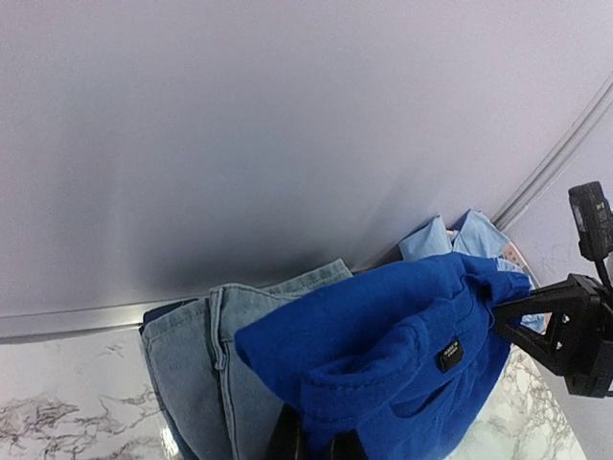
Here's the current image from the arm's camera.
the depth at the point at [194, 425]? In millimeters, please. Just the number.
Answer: 199
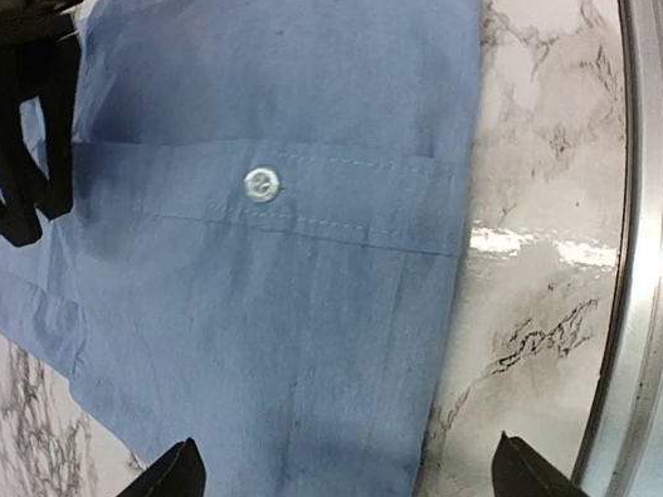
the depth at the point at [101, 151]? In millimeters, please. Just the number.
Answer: 191
